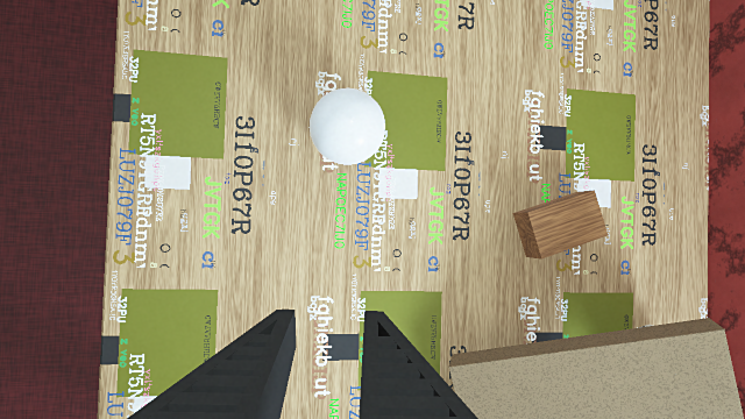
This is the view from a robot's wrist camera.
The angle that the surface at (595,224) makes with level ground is 0°.
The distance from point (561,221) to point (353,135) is 220 mm.
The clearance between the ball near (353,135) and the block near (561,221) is 154 mm.
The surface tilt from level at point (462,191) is 0°.
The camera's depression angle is 79°.
